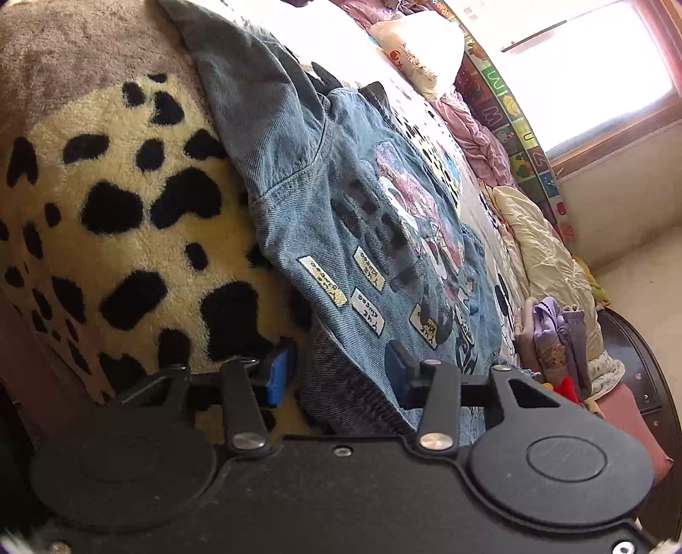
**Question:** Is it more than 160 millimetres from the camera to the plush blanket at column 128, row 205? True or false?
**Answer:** False.

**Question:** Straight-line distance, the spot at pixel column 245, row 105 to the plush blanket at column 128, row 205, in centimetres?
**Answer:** 9.9 centimetres.

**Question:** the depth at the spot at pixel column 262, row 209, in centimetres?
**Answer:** 14.5 centimetres.

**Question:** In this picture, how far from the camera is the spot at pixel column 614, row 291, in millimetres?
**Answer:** 1389 millimetres.

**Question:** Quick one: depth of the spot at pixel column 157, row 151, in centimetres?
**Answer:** 12.5 centimetres.

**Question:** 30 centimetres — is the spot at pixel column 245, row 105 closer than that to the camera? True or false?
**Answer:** True.

